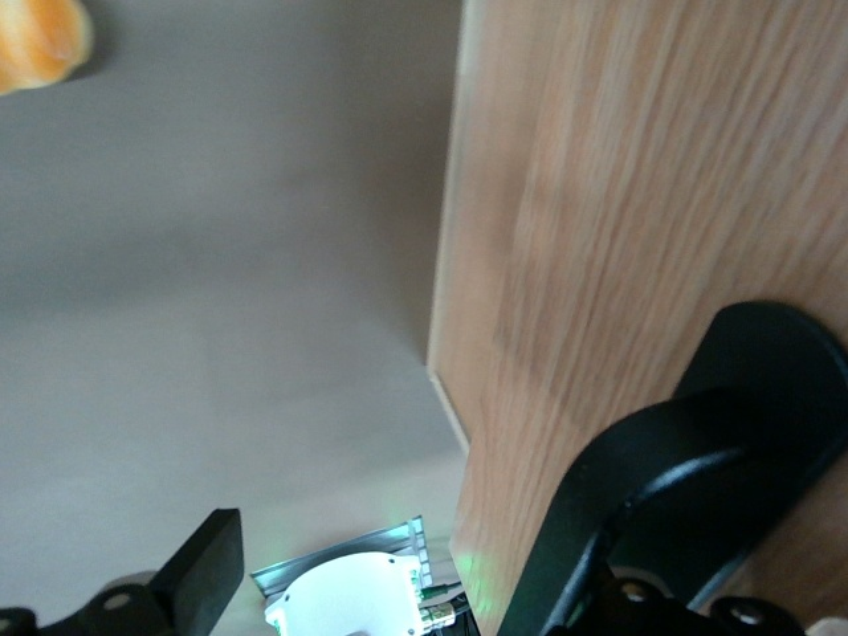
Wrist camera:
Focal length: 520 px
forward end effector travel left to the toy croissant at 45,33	3 inches
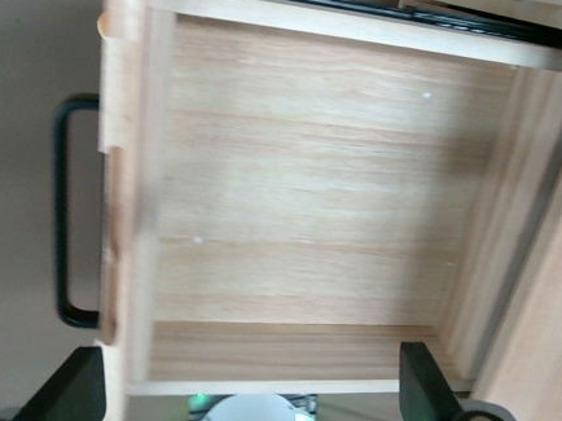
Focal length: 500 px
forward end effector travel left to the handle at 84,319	7 inches
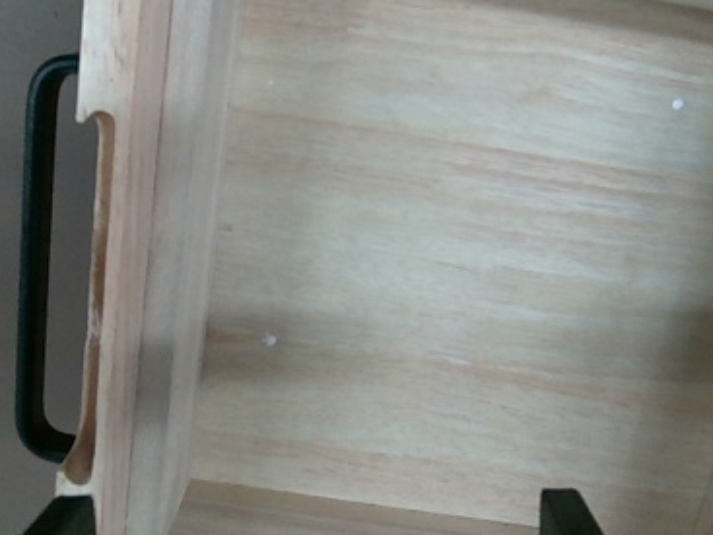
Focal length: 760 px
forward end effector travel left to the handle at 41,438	5 inches
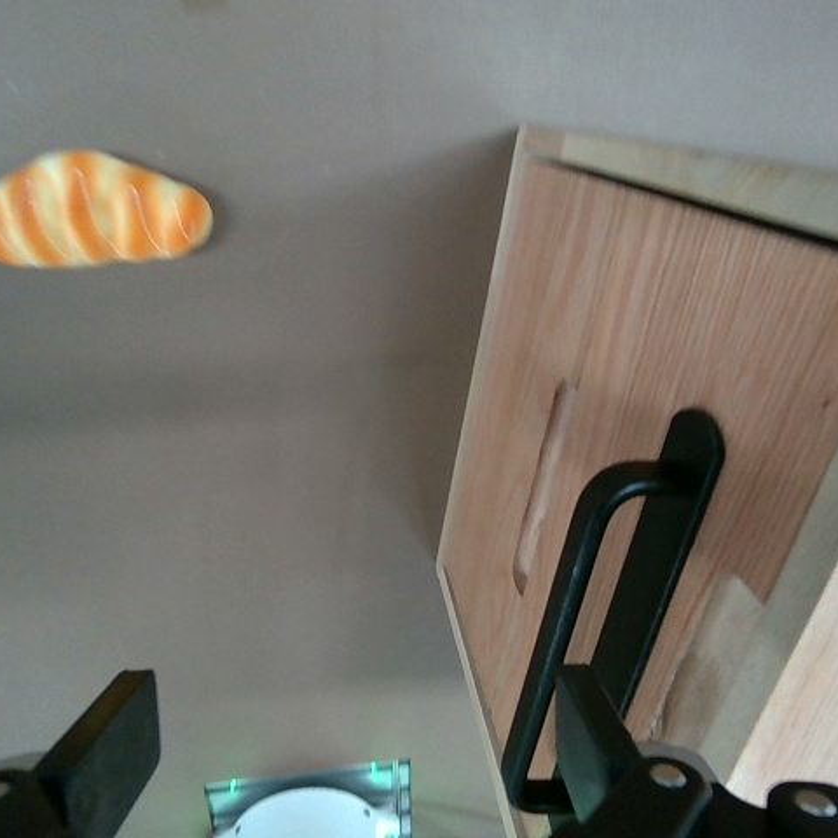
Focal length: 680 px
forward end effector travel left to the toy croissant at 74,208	9 inches
